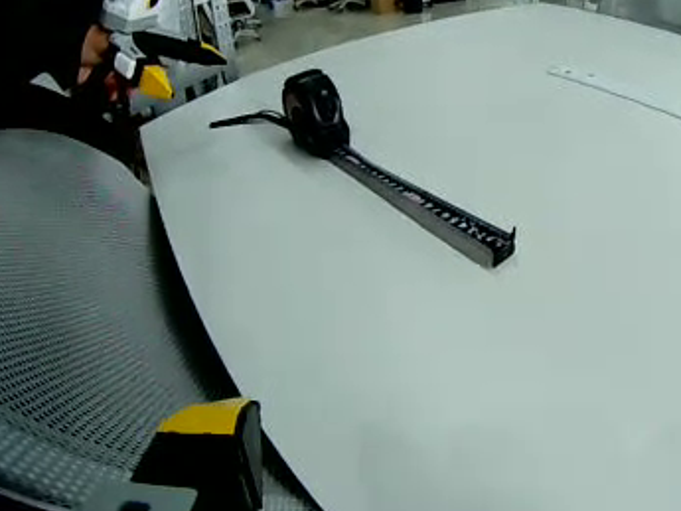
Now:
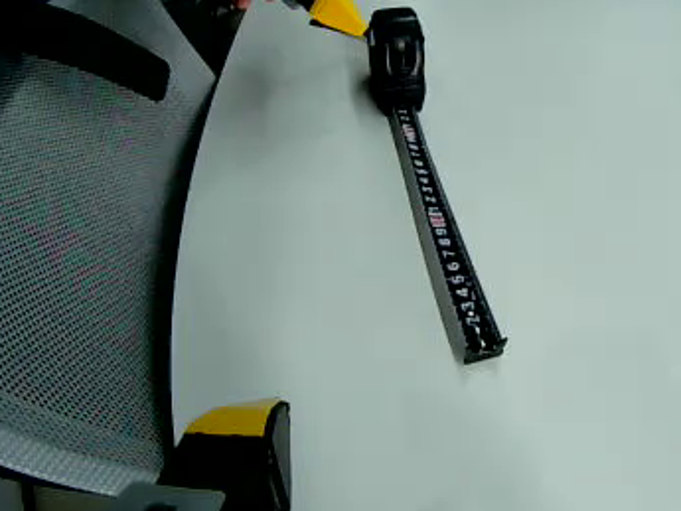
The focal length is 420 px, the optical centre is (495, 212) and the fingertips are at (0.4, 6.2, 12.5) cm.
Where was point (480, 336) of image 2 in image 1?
[494, 241]
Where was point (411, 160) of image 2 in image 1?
[367, 174]
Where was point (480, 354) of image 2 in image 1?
[501, 254]
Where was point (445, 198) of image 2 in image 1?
[409, 183]
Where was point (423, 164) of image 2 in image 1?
[377, 173]
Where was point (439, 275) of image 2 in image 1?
[438, 225]
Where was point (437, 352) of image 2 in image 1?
[460, 271]
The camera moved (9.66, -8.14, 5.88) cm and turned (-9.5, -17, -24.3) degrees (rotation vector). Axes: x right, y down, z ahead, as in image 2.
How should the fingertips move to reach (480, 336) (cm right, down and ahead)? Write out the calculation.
In image 1: (494, 241)
Lens distortion: small
Without the rotation = (494, 241) rotated by (9.5, 17, 24.3) degrees = (621, 197)
Parallax in x = 621 - 480 = 141 px
Pixels from centre = 621 - 495 = 126 px
Depth = (focal length × move right - pixels from centre × move ahead) / parallax = (420 × 9.66 - 126 × 5.88) / 141 = (4057.2 - 740.88) / 141 = 3316.32 / 141 = 23.5 cm
Right of the camera ≈ -0.8 cm
Down from the camera ≈ 7.2 cm
Offset = (right, down, depth) - fingertips = (-0.8, 7.2, 23.5) - (0.4, 6.2, 12.5) = (-1.2, 1.0, 11.0) cm
Between the fingers? no
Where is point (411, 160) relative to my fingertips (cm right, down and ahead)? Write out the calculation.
In image 1: (367, 174)
Lens distortion: small
Without the rotation = (367, 174) rotated by (9.5, 17, 24.3) degrees = (531, 83)
Parallax in x = 531 - 411 = 120 px
Pixels from centre = 531 - 495 = 36 px
Depth = (focal length × move right - pixels from centre × move ahead) / parallax = (420 × 9.66 - 36 × 5.88) / 120 = (4057.2 - 211.68) / 120 = 3845.52 / 120 = 32.0 cm
Right of the camera = (x - centre x) × depth / focal length = (411 - 495) × 32.0 / 420 = -6.4 cm
Down from the camera = (y - centre y) × depth / focal length = (160 - 212) × 32.0 / 420 = -4.0 cm
Offset = (right, down, depth) - fingertips = (-6.4, -4.0, 32.0) - (0.4, 6.2, 12.5) = (-6.8, -10.2, 19.5) cm
Between the fingers? no
